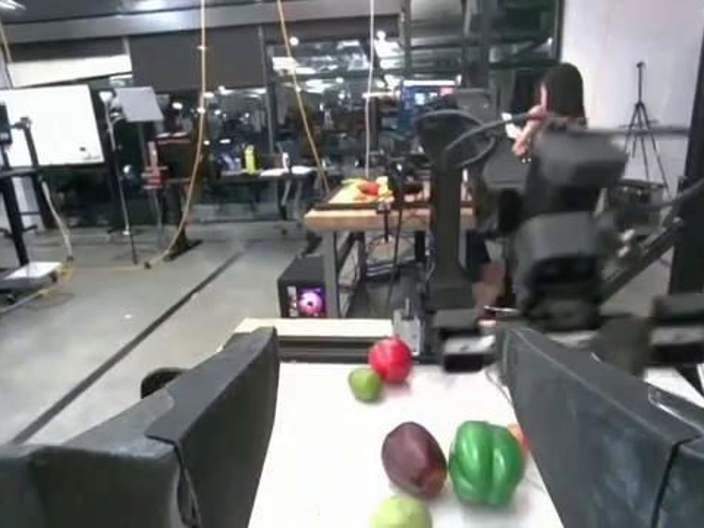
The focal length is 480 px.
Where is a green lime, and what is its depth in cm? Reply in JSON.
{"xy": [364, 380], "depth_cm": 69.0}
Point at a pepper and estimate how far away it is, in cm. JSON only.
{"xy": [484, 461], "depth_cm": 48.3}
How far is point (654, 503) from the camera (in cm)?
6.1
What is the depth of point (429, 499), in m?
0.513
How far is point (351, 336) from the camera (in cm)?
89.1
